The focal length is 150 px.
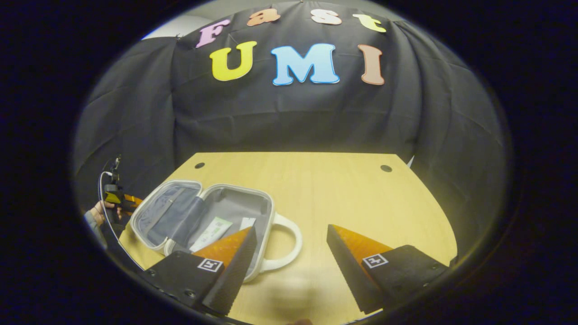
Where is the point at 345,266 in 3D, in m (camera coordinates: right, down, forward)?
(0.044, 0.077, 0.086)

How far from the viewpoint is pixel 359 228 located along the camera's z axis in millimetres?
328

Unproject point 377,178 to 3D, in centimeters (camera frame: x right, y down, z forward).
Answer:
(34.6, 1.1, 49.2)

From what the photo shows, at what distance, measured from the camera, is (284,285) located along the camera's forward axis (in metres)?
0.220

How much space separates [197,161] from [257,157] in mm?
329

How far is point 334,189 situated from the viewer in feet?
1.513

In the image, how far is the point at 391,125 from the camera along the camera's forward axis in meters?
0.636

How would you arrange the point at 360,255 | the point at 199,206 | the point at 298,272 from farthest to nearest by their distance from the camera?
1. the point at 199,206
2. the point at 298,272
3. the point at 360,255

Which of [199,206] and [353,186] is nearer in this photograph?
[199,206]

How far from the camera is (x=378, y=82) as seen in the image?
509 mm

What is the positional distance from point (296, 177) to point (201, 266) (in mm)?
474

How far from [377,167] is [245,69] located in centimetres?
83.8

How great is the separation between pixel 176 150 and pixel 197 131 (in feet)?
0.654

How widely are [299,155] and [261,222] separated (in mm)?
411

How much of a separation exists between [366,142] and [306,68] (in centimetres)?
54.5

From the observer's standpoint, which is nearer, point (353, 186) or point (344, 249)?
point (344, 249)

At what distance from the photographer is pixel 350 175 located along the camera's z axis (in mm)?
520

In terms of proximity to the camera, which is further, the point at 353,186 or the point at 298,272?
the point at 353,186

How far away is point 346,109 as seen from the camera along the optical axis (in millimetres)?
636

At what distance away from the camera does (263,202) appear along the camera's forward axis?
0.370 meters

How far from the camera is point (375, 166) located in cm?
56.6

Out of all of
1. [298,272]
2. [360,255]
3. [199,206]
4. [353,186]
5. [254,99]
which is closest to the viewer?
[360,255]

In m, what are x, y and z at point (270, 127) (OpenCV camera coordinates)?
(-0.083, -0.293, 0.737)
